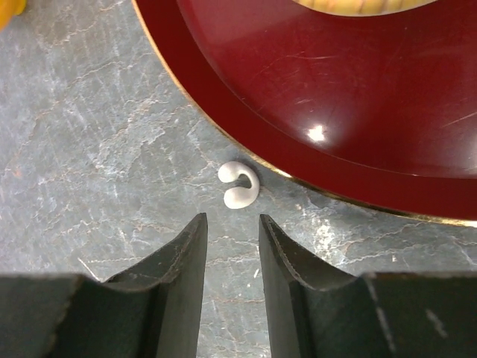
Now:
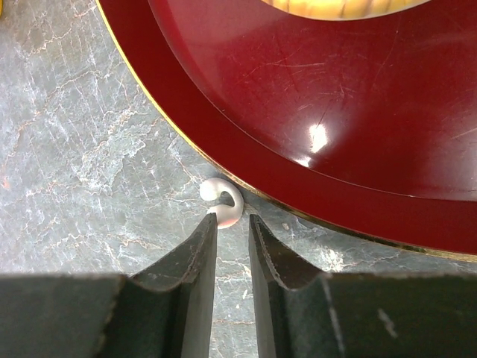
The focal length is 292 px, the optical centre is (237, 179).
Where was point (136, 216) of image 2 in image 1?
[151, 201]
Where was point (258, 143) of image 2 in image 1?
[276, 129]
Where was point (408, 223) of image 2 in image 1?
[413, 196]
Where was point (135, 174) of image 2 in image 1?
[152, 161]
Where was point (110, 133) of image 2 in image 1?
[130, 122]
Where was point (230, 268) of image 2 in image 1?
[243, 249]
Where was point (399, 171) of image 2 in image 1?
[404, 153]
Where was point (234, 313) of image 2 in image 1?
[245, 292]
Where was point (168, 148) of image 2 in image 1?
[187, 134]
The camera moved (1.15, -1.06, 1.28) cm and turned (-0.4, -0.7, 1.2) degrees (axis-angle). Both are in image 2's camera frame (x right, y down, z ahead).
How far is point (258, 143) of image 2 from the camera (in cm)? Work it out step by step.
Same point in image 1: (276, 129)
Lens distortion: small
With the camera's turn undone = (276, 129) rotated by (0.4, 0.7, -1.2) degrees = (279, 126)
Shift in x = 279 − 258 = 21 px
Pixels from centre = 279 − 237 = 42 px
Depth = (focal length × move right − pixels from centre × move ahead) / shift = (292 × 1.15 − 42 × 1.28) / 21 = (335.8 − 53.76) / 21 = 282.04 / 21 = 13.4 cm
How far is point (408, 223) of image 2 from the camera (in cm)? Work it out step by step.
Same point in image 1: (413, 196)
Lens distortion: small
With the camera's turn undone = (413, 196) rotated by (0.4, 0.7, -1.2) degrees = (418, 190)
Shift in y = 190 − 223 = -33 px
Pixels from centre = 190 − 179 = 11 px
Depth = (focal length × move down − pixels from centre × move ahead) / shift = (292 × (-1.06) − 11 × 1.28) / (-33) = (-309.52 − 14.08) / (-33) = -323.6 / (-33) = 9.8 cm
